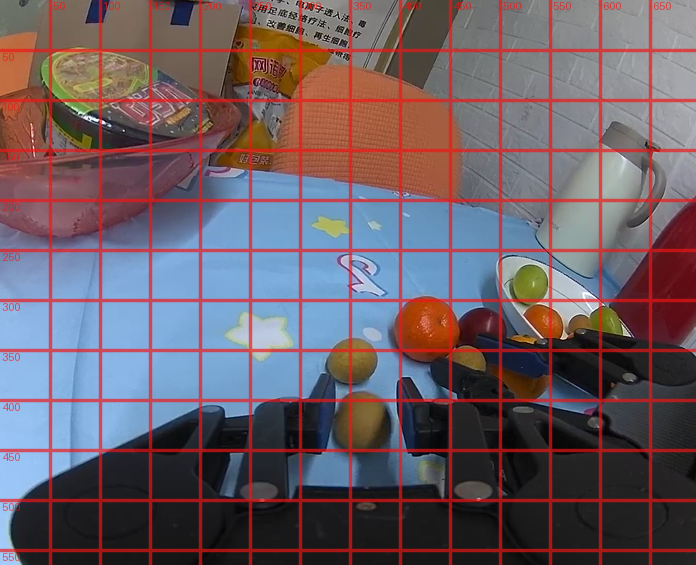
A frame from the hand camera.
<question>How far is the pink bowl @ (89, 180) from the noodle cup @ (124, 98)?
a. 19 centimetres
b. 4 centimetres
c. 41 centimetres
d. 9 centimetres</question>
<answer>d</answer>
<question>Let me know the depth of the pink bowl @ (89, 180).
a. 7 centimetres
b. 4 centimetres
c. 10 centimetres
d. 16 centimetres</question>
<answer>d</answer>
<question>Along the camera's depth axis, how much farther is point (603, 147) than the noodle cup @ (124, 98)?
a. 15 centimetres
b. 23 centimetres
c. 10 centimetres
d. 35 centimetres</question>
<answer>b</answer>
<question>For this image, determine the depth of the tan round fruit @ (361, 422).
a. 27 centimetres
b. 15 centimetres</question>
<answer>b</answer>
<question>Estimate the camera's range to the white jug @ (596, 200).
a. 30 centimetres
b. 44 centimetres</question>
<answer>b</answer>
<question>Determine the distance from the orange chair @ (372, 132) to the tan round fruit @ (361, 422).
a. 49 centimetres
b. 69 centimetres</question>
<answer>a</answer>
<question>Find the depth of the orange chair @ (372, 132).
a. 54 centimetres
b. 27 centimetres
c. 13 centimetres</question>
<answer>a</answer>
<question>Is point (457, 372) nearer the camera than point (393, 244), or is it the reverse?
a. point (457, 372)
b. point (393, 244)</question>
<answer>a</answer>
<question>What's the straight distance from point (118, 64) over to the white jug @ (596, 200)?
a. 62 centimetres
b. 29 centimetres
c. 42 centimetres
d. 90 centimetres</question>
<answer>a</answer>
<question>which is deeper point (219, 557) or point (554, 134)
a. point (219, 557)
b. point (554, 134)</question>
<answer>b</answer>
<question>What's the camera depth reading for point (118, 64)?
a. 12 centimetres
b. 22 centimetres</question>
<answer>b</answer>
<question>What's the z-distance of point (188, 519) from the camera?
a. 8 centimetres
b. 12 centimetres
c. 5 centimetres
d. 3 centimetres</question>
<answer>c</answer>
